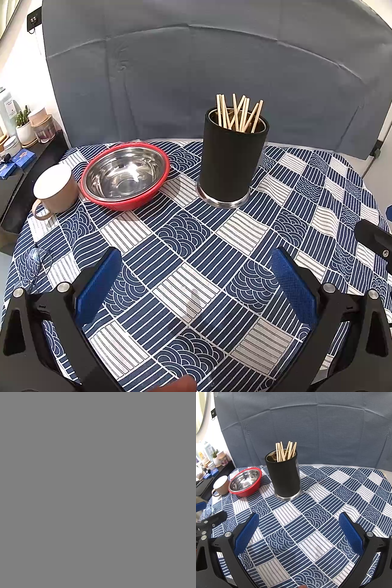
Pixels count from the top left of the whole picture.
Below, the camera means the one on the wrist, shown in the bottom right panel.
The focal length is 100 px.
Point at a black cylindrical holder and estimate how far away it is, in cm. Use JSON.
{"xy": [285, 478], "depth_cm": 30.9}
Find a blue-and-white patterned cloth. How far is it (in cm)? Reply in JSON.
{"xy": [330, 507], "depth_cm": 32.8}
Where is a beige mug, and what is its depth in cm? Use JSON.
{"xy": [221, 485], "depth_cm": 38.6}
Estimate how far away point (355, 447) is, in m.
0.394
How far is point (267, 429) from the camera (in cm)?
41.0
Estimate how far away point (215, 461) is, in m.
0.522
